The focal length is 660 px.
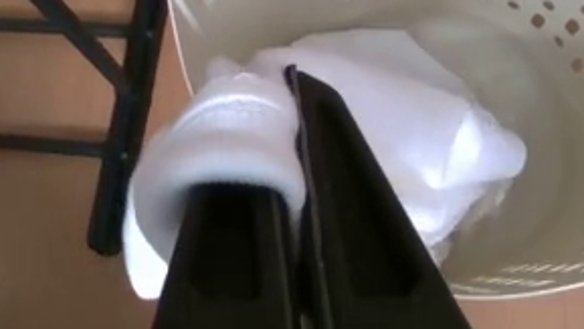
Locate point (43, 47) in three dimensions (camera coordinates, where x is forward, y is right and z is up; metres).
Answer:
(0.876, -0.342, 0.161)

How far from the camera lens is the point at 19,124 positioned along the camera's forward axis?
2.794 ft

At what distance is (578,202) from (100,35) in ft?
1.974

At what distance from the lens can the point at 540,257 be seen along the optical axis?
0.573 metres

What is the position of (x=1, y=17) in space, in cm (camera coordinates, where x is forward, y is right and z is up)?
(89.7, -41.4, 21.0)

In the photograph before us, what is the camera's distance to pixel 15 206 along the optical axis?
2.708 feet

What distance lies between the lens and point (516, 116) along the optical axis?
75.6cm

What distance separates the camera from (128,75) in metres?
0.824

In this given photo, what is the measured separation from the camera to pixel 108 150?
2.629 feet

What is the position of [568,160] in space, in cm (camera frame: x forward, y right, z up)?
(71.1, 28.4, 0.5)

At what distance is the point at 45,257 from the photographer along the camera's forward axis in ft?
2.639

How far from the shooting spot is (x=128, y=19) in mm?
873

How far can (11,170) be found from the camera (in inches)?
32.97

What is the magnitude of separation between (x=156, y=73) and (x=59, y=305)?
313 mm
